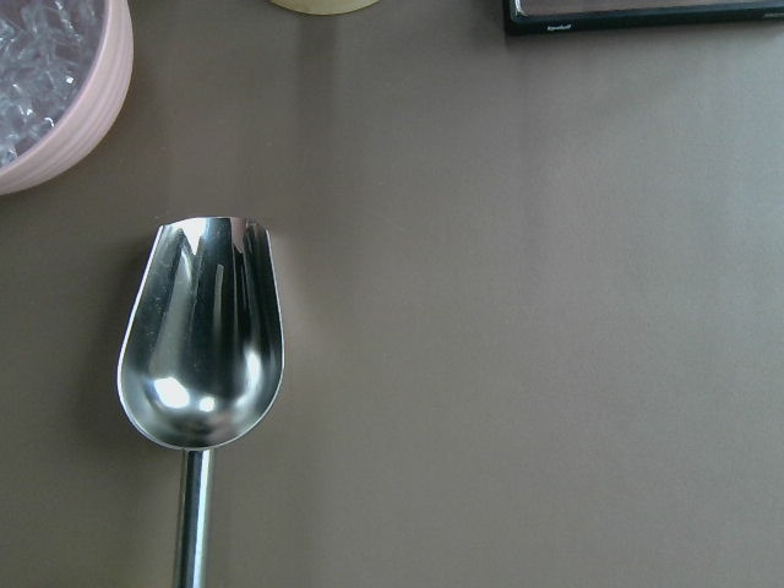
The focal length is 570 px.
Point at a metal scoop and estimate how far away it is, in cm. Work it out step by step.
Pixel: (202, 337)
Opposite edges: (116, 377), (262, 418)
Size in pixels = √((262 - 116)² + (418 - 377)²) = 152 px
Real size ≈ 9.1 cm
Distance from the camera = focal length × real size / size in pixels = 570 × 9.1 / 152 = 34.1 cm
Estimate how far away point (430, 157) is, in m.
0.385
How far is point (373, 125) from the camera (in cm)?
38.6
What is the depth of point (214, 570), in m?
0.369
